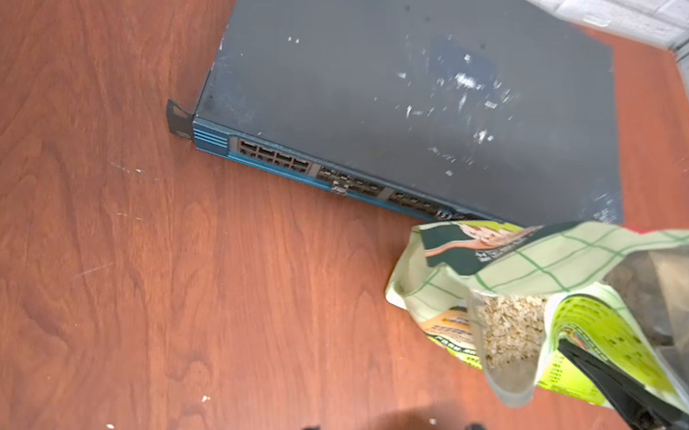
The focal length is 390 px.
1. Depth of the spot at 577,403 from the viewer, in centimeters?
36.9 cm.
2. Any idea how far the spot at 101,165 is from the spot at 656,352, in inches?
14.3 in.
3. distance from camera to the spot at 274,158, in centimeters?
33.4 cm.
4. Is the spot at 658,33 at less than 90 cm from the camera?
Yes.
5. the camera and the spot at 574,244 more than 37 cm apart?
No.
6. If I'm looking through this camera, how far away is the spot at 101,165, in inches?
12.5 in.
